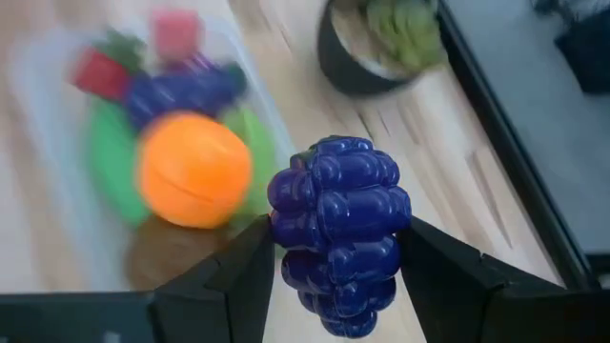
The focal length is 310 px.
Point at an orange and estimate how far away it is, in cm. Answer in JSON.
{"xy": [195, 158], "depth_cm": 13.1}
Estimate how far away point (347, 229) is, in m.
0.090
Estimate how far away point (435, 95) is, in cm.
33.4
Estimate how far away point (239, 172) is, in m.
0.146
